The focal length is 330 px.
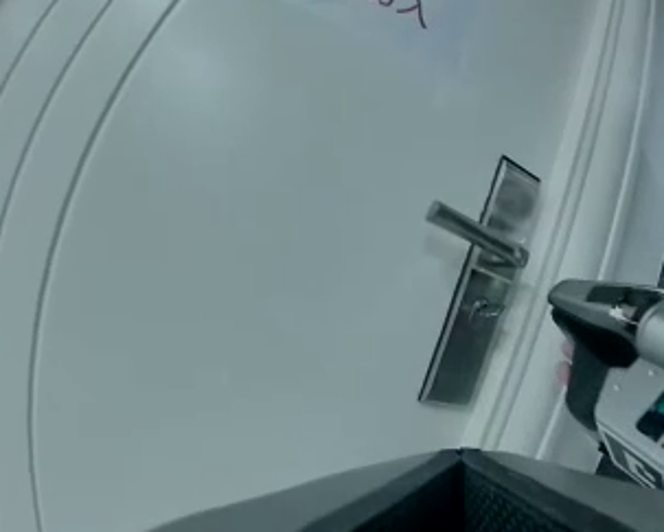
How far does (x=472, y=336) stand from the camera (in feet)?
1.220

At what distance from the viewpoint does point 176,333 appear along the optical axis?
338 millimetres

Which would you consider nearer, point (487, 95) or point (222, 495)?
point (222, 495)

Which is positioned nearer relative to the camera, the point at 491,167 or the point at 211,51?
the point at 211,51

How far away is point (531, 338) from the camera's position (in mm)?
355

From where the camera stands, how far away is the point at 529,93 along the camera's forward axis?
1.263 feet

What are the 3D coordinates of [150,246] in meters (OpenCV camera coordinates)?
(-0.180, -0.021, 0.335)

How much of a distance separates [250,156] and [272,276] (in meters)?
0.123

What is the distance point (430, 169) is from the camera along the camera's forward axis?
369 millimetres

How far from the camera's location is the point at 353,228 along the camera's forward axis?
35.9 cm

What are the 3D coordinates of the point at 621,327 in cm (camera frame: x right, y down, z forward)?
(18.2, 3.8, 15.4)

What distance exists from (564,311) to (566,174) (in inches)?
10.51

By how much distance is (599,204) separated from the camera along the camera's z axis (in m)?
0.351

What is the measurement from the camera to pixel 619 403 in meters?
0.126

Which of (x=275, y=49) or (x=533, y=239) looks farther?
(x=533, y=239)

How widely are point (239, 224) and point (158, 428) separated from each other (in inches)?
8.92

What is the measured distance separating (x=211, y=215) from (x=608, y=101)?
0.563 meters

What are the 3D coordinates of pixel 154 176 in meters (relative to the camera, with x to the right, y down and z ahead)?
(-0.179, -0.088, 0.335)

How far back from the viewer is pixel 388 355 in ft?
1.194

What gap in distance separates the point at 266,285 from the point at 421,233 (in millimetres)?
178

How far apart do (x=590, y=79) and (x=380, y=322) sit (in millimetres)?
491
